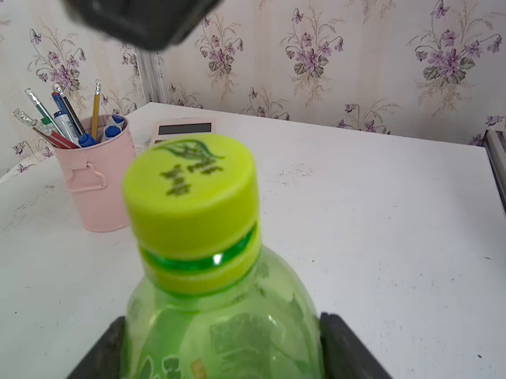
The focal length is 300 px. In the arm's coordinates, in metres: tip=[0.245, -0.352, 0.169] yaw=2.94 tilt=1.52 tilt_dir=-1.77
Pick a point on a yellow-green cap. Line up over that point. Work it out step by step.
Yellow-green cap: pixel (191, 194)
Spot straight below the gripper: (229, 330)
Error right in the image ≈ -0.005 m
Error up in the image ≈ -0.007 m (as if seen from straight overhead; perspective puts the point's pixel above the landing spot)
Image right, in the arm's axes = (cos(yaw), sin(yaw)) = (cos(2.94), sin(2.94)) = (-0.980, 0.200)
Image up, in the arm's axes = (-sin(yaw), cos(yaw)) = (-0.200, -0.980)
Move = error right × image right + error up × image up = -0.005 × (-0.980, 0.200) + (-0.007) × (-0.200, -0.980) = (0.006, 0.006) m
New position = tip + move = (0.245, -0.352) + (0.006, 0.006) = (0.251, -0.346) m
Distance to move = √(0.006² + 0.006²) = 0.008 m
Already lined up (within 0.02 m)? 0.008 < 0.02, so yes
